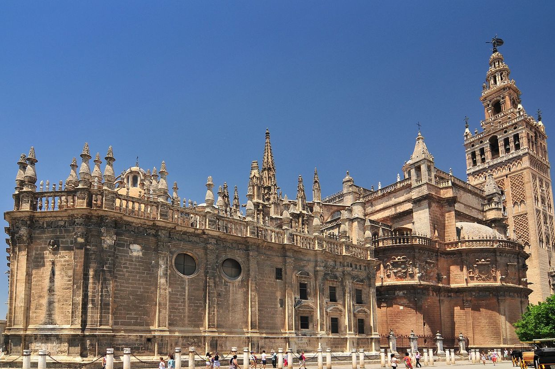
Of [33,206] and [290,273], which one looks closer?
[33,206]

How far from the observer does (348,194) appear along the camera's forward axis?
156 feet

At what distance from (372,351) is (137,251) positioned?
19.0 metres

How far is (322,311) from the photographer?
33.1 meters

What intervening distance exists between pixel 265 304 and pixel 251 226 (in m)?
4.72

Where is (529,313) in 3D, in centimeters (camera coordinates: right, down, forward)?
(1950, 998, 3966)

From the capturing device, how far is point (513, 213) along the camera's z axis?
62.0 metres

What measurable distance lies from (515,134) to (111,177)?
180 ft

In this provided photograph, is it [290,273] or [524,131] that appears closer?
[290,273]

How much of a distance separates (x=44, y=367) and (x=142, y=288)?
6923mm

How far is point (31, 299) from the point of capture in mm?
23918

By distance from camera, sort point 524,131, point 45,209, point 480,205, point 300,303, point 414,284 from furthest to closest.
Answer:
1. point 524,131
2. point 480,205
3. point 414,284
4. point 300,303
5. point 45,209

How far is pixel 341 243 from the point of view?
3626 cm

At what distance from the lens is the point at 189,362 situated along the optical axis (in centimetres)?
2329

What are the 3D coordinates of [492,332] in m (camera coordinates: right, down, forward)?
(17.82, 12.27, 42.40)

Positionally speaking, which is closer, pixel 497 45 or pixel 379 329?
pixel 379 329

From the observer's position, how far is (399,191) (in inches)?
1914

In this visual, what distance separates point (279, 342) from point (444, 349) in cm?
1789

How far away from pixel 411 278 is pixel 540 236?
27176 millimetres

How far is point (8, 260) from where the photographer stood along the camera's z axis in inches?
1479

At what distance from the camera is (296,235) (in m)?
33.6

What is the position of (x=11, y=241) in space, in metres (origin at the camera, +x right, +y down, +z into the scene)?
(-13.01, 2.78, 25.04)

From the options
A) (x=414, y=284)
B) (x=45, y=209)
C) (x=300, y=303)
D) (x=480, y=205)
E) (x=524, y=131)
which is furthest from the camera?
(x=524, y=131)
